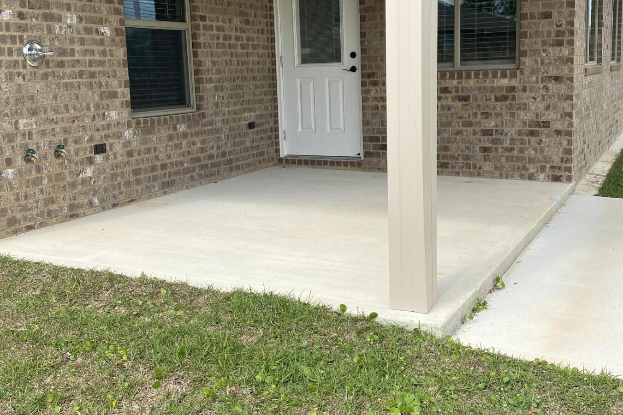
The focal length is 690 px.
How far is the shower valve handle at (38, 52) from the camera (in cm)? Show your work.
Opposite edges: (27, 65), (48, 49)
Real size ≈ 17.8 cm
Size in the image = √((48 - 27)² + (65 - 49)²) = 26 px
Depth = focal length · real size / size in the image = 690 · 17.8 / 26 = 472.4 cm
